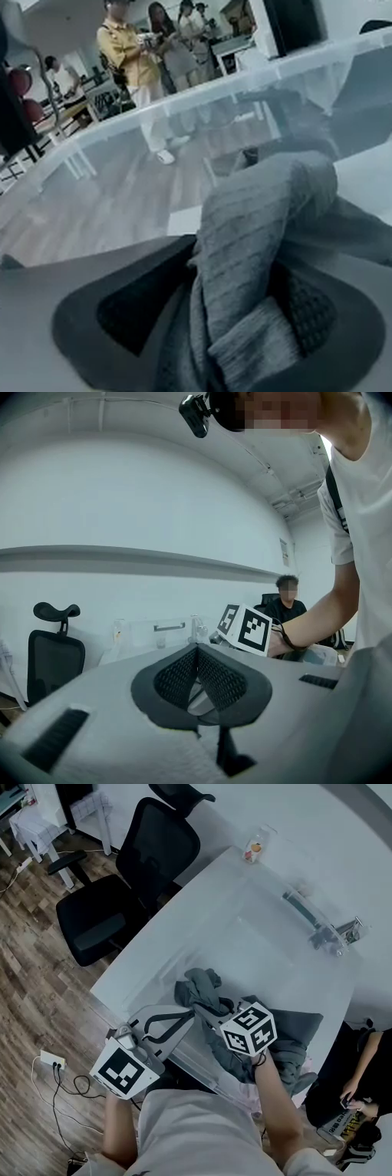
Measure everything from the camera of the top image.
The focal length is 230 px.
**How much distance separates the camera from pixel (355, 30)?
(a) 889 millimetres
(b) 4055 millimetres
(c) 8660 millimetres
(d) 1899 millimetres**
(a)

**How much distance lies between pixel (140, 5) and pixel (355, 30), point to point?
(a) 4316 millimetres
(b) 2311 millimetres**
(a)

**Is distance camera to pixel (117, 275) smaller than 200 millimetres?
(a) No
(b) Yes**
(b)

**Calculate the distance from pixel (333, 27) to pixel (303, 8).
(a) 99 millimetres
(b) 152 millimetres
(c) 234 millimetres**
(c)

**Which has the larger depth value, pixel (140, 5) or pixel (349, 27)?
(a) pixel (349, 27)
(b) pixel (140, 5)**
(b)

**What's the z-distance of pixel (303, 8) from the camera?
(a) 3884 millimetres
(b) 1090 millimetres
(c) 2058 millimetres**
(b)

